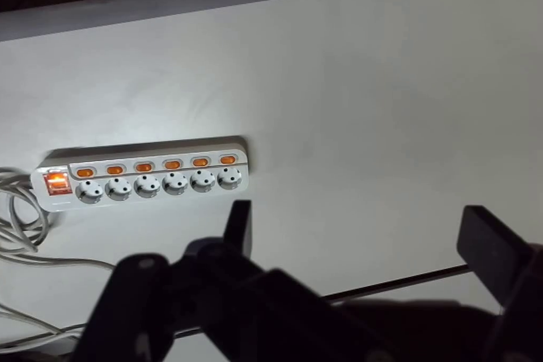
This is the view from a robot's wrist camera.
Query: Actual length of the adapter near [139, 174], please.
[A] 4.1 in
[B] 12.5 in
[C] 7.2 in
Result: B
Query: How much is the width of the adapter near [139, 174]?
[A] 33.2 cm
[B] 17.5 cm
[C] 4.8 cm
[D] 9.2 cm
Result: D
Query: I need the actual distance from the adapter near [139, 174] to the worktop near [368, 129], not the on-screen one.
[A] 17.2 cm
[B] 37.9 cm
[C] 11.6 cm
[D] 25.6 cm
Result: B
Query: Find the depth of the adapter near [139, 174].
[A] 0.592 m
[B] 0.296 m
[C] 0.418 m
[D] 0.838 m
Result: A
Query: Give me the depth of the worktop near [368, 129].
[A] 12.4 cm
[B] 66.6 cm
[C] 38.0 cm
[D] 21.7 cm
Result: B
